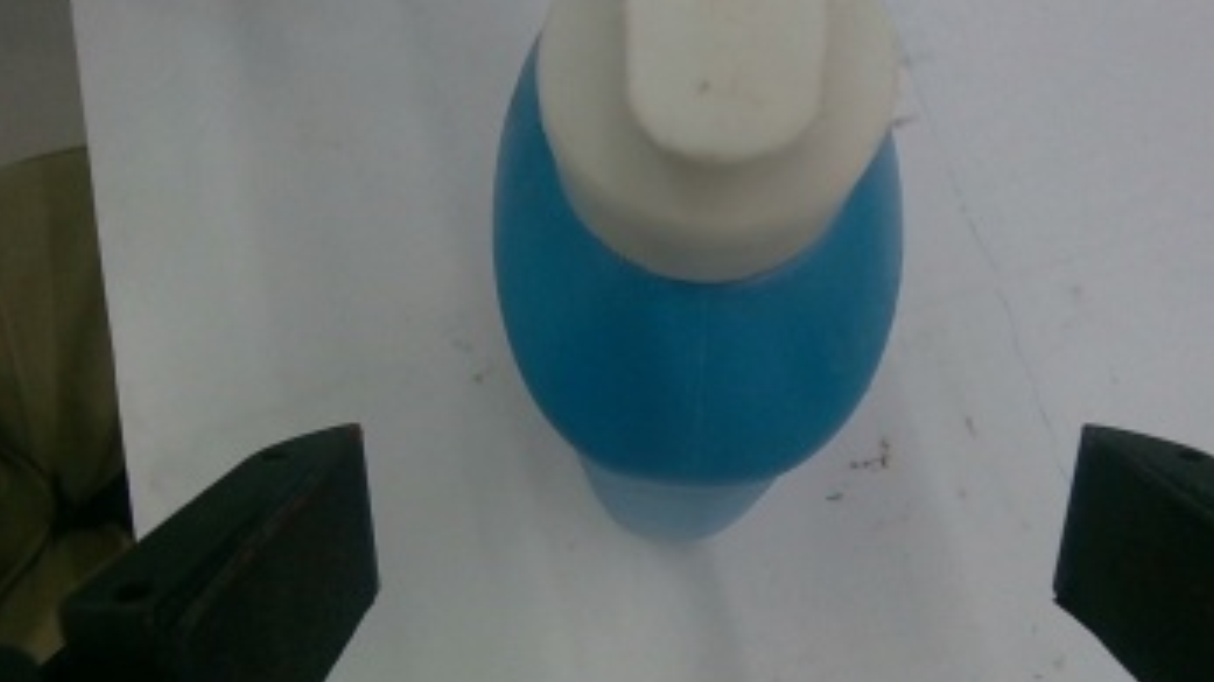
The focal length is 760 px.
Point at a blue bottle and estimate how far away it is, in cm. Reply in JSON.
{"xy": [697, 187], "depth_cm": 6.0}
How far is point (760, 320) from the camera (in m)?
0.082
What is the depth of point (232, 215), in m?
0.270
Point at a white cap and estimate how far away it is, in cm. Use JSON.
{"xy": [718, 92], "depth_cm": 5.7}
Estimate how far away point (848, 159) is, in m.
0.064
